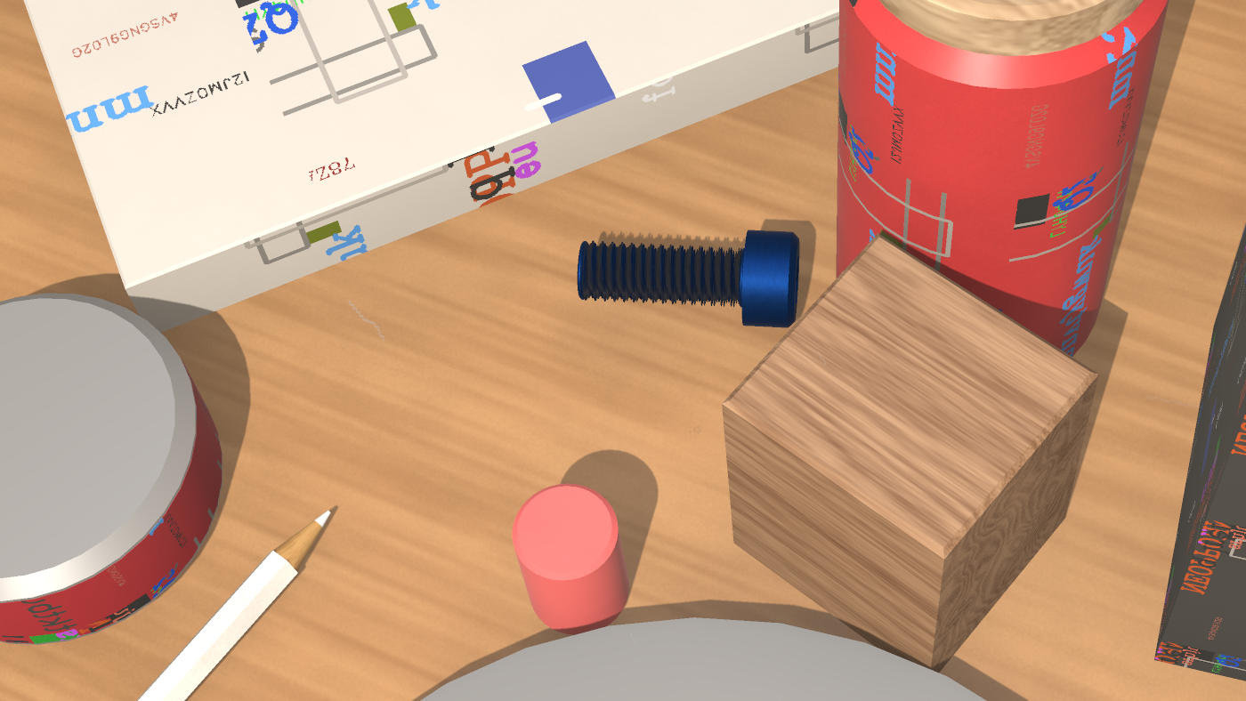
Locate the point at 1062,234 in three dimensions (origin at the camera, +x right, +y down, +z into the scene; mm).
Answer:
(98, -26, 468)

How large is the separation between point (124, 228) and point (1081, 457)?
0.253m

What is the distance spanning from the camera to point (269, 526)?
531mm

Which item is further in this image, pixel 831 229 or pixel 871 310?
pixel 831 229

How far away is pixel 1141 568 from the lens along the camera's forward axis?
50.6 cm

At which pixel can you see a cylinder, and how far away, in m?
(571,558), 0.481 m

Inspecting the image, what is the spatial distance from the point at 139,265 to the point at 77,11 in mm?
90

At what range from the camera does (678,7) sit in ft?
1.873

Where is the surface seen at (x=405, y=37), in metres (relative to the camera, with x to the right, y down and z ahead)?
(-0.060, -0.086, 0.573)

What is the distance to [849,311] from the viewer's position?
0.462 m

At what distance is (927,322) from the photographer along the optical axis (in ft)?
1.505

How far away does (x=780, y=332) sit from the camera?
547mm

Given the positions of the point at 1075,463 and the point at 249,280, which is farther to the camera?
the point at 249,280

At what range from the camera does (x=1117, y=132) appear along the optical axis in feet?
1.462

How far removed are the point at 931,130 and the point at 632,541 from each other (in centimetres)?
14.0

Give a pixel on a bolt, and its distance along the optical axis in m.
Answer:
(700, 276), 0.536 m

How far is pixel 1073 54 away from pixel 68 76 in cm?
29.1

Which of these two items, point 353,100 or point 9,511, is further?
point 353,100

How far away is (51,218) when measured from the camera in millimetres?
585
